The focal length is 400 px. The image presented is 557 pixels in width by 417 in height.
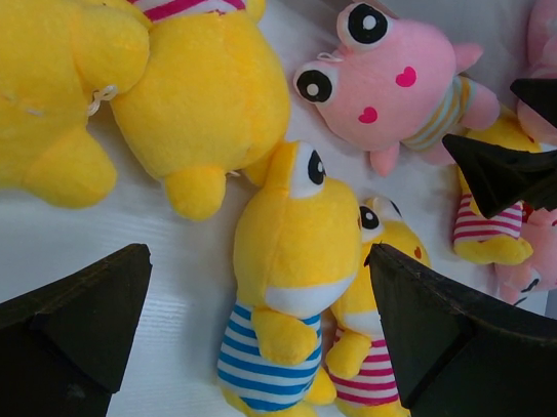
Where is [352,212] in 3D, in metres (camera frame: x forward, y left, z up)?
(0.270, -0.049, -0.003)

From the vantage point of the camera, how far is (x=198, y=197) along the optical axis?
0.231 metres

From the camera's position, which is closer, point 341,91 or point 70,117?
point 70,117

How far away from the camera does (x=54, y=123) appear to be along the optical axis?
169 millimetres

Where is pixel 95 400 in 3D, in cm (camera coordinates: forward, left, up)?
(10.5, 4.9, -5.1)

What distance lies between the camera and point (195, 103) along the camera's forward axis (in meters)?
0.204

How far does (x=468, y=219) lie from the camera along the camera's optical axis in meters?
0.477

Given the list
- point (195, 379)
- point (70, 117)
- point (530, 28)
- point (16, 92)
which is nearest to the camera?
point (16, 92)

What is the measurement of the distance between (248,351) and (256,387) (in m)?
0.023

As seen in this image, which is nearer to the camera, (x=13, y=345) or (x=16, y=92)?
(x=13, y=345)

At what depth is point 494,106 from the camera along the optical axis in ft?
1.230

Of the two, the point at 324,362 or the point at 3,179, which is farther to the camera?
the point at 324,362

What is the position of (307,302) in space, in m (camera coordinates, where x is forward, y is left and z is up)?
(0.252, -0.018, -0.059)

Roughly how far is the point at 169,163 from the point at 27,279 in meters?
0.111

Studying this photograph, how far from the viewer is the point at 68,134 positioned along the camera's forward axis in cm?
17.8

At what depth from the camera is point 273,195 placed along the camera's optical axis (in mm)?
257

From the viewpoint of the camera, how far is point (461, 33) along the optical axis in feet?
1.203

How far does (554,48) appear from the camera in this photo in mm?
395

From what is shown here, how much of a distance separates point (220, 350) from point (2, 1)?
0.244 meters

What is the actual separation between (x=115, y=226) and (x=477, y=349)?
0.236 m

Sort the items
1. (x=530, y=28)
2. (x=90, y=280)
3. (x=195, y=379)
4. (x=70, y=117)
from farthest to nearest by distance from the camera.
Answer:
(x=530, y=28), (x=195, y=379), (x=70, y=117), (x=90, y=280)

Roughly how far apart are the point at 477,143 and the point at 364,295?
150 mm

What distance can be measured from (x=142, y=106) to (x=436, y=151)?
1.007ft
